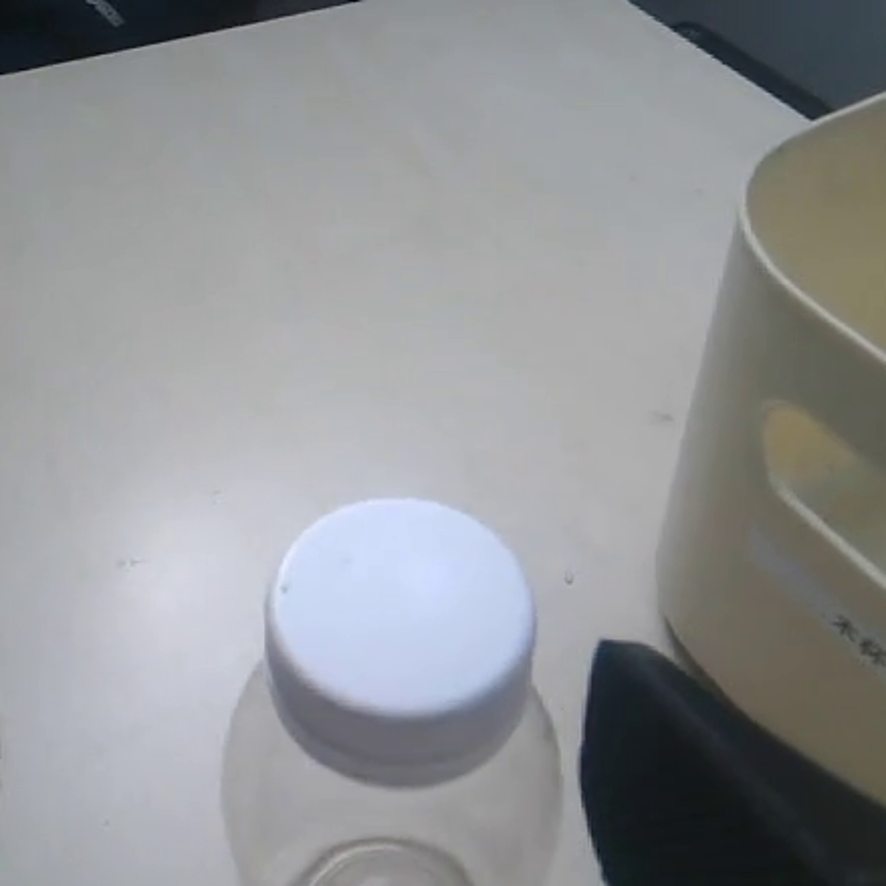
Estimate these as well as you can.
Question: In the picture from the camera on the wrist, what's the up/down difference between the white cap near 402,612 and the gripper's direction line in meters?
Answer: up 0.004 metres

Question: What lateral offset separates the white cap near 402,612 from the gripper's fingertips in meters?
Answer: right 0.015 metres

Question: Along the approach vector, what's the offset from the TCP to the white cap near 402,612 in meters?
Answer: around 0.016 metres

